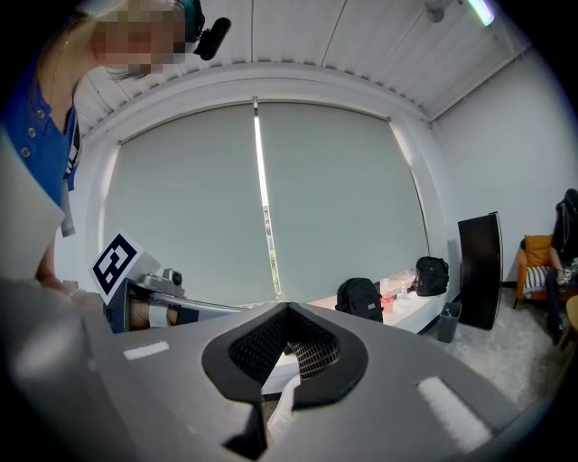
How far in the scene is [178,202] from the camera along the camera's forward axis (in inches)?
33.37

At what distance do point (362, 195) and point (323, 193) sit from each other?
377 mm

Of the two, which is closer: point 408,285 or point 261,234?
point 261,234

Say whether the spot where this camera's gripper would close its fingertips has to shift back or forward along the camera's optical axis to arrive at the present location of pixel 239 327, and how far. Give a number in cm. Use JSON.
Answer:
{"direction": "back", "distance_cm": 4.2}

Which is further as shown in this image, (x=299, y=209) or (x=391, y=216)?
(x=391, y=216)

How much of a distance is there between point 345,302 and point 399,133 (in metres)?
2.145

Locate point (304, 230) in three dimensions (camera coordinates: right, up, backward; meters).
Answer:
(0.108, 0.027, -0.971)

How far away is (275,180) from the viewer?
0.977 m

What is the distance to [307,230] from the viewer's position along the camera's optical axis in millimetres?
974

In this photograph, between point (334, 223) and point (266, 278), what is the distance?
640 mm

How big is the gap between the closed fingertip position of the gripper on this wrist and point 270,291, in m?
0.860

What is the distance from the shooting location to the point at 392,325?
0.769 metres

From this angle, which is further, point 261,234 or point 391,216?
point 391,216

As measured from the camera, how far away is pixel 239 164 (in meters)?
0.950

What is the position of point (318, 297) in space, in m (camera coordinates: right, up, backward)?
(0.210, -0.462, -0.940)

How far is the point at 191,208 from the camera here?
33.86 inches

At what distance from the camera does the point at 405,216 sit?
3.829 feet

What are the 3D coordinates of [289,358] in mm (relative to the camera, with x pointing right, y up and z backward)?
(-2, -789, -688)

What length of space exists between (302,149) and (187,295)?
1448 millimetres

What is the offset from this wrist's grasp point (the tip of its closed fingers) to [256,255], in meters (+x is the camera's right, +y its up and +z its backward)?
(-0.214, -0.092, -0.794)

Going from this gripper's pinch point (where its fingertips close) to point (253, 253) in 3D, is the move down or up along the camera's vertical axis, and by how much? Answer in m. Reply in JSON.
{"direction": "down", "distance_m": 0.074}

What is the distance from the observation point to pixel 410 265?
112.4 cm

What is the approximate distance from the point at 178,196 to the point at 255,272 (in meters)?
0.823

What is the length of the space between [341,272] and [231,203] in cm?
96.1

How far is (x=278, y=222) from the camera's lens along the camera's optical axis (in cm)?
94.8
